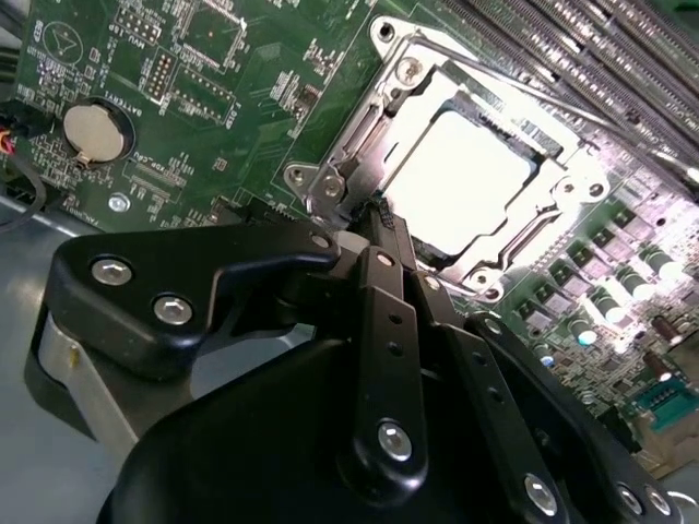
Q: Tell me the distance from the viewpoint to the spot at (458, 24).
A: Close to 13.1 centimetres.
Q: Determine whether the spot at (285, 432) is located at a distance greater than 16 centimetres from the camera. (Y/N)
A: N
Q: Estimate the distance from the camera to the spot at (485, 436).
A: 7.4 centimetres or so.
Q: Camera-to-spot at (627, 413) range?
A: About 21.7 centimetres.
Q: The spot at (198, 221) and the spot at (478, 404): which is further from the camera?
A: The spot at (198, 221) is more distant.
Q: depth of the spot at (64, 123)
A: Depth: 14.5 centimetres.
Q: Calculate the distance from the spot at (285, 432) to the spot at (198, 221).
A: They're about 12.2 centimetres apart.
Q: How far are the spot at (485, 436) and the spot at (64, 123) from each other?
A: They're about 15.9 centimetres apart.
